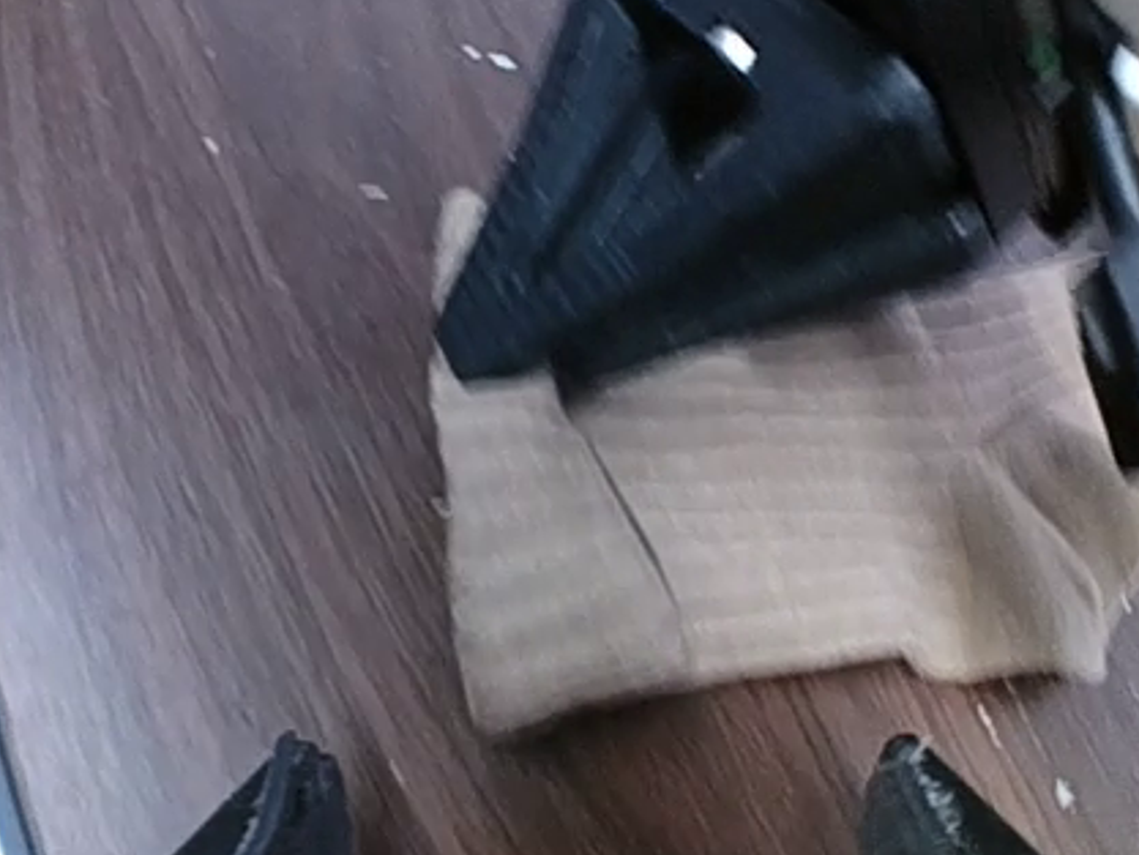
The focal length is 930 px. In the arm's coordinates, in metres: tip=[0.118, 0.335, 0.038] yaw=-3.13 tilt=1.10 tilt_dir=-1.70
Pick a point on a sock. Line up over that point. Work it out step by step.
Sock: pixel (793, 520)
Going straight down, the gripper lands at: (539, 819)
Offset right in the picture ≈ 0.044 m
Offset up in the picture ≈ 0.051 m
Picture right, in the arm's axes = (cos(yaw), sin(yaw)) = (cos(-3.13), sin(-3.13)) = (-1.000, -0.012)
Picture up, in the arm's axes = (-sin(yaw), cos(yaw)) = (0.012, -1.000)
Move = offset right * picture right + offset up * picture up = 0.044 * (-1.000, -0.012) + 0.051 * (0.012, -1.000) = (-0.043, -0.052) m
Goal = tip + move = (0.118, 0.335) + (-0.043, -0.052) = (0.075, 0.283) m
Distance to move = sqrt((-0.043)^2 + (-0.052)^2) = 0.067 m
Lined up before moving (within 0.02 m)? 0.067 >= 0.02, so no
